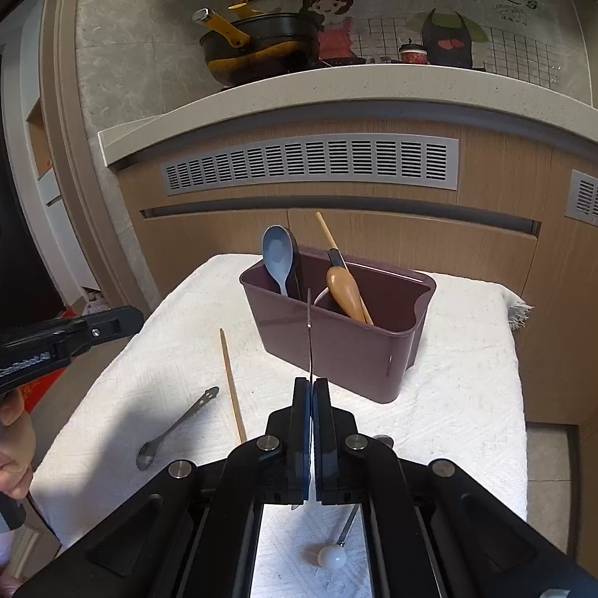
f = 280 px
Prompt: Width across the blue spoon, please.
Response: 1.3 inches.

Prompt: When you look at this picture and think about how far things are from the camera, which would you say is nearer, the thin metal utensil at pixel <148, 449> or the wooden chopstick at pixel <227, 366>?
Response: The thin metal utensil.

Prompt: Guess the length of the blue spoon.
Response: 2.6 inches.

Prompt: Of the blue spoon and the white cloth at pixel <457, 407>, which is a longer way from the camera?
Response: The blue spoon.

